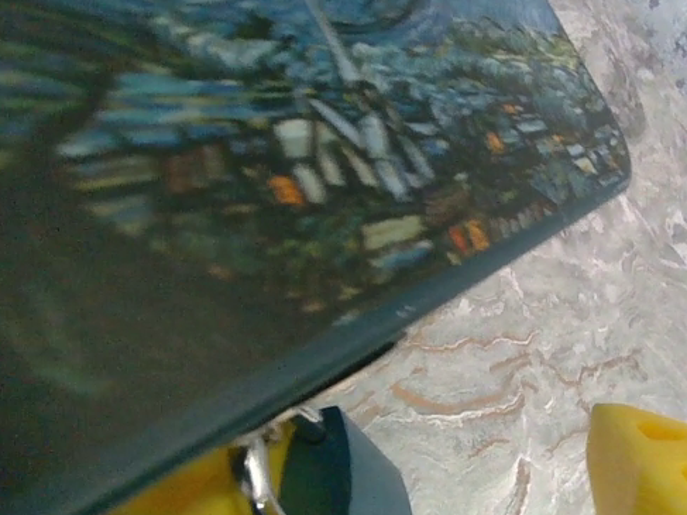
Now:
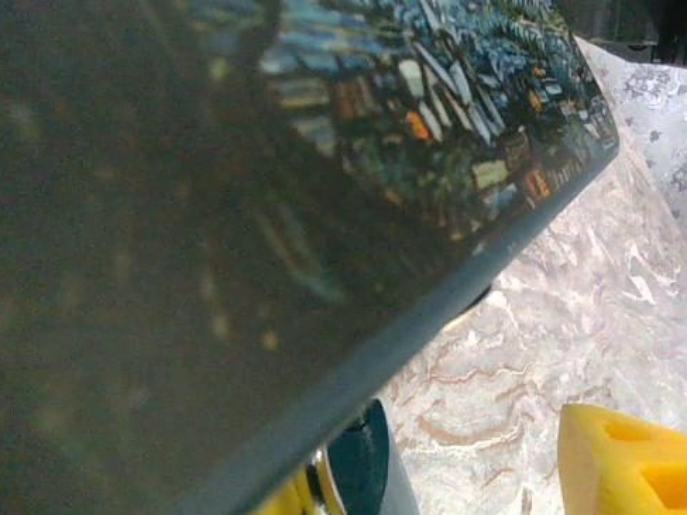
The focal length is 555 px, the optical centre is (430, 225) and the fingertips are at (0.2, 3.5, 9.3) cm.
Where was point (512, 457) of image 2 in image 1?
[508, 428]
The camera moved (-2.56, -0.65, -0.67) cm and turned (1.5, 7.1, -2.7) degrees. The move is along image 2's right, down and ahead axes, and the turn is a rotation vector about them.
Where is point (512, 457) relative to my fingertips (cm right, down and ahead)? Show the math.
Match in image 1: (508, 428)
Lens distortion: small
Without the rotation = (508, 428) rotated by (-1.5, -7.1, 2.7) degrees = (429, 445)
Shift in x = 429 - 512 = -83 px
Pixels from centre = 429 - 430 = -1 px
Depth = (focal length · move right - pixels from centre · move ahead) / shift = (555 · (-2.56) - (-1) · (-0.67)) / (-83) = (-1420.8 - 0.67) / (-83) = -1421.47 / (-83) = 17.1 cm
Right of the camera = (x - centre x) · depth / focal length = (512 - 430) · 17.1 / 555 = 2.5 cm
Down from the camera = (y - centre y) · depth / focal length = (457 - 225) · 17.1 / 555 = 7.1 cm
Offset = (right, down, depth) - fingertips = (2.5, 7.1, 17.1) - (0.2, 3.5, 9.3) = (2.3, 3.6, 7.8) cm
Between the fingers? no
